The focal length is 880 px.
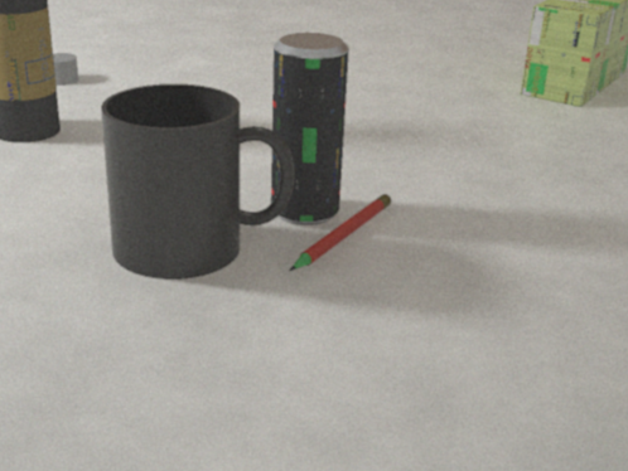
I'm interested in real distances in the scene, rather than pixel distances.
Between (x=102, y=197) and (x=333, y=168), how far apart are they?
0.616 feet

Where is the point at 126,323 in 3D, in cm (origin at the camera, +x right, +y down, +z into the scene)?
(-11.4, 5.3, 53.3)

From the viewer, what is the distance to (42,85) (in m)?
0.770

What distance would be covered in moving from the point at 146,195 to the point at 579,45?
538 millimetres

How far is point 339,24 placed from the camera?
3.945 feet

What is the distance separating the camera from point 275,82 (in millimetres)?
621

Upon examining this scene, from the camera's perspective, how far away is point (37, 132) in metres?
0.784

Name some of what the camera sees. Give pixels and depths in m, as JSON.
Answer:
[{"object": "can", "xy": [310, 122], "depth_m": 0.618}, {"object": "mug", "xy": [180, 179], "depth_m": 0.549}, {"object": "bottle", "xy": [13, 15], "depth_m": 0.731}, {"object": "box", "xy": [579, 43], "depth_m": 0.901}]

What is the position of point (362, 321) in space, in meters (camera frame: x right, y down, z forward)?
(0.030, 0.053, 0.546)

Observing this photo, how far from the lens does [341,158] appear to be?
2.130 ft

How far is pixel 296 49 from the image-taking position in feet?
1.966

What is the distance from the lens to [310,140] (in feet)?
2.047

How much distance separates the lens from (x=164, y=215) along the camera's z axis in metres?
0.559
